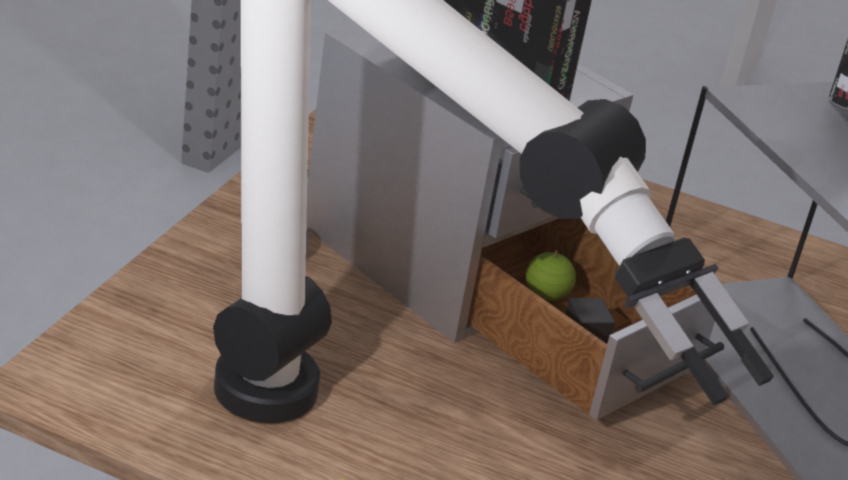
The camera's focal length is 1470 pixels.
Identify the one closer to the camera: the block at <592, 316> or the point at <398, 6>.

the point at <398, 6>

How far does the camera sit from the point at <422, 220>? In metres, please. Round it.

1.8 metres

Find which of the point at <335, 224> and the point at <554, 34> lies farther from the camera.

the point at <335, 224>

